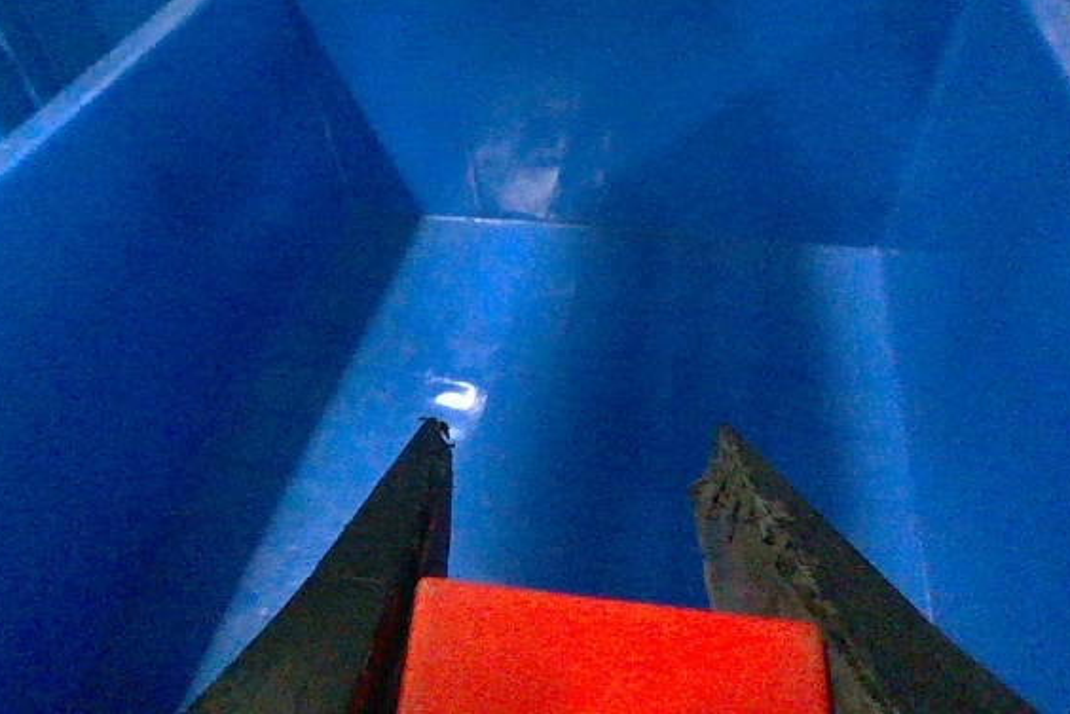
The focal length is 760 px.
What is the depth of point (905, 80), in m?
0.340
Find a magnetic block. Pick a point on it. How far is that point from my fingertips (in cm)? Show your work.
Where the fingertips would meet: pixel (576, 451), depth ≈ 10.1 cm
Magnetic block: pixel (613, 654), depth ≈ 6.6 cm
Forward = object depth − fingertip depth = 6.6 − 10.1 = -3.5 cm
Right of the fingertips ≈ 0.0 cm
Down from the fingertips ≈ 1.0 cm
Distance = √(forward² + right² + down²) = √((-3.5)² + 0.0² + 1.0²) = 3.6 cm
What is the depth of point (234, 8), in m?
0.362
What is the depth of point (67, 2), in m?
0.590
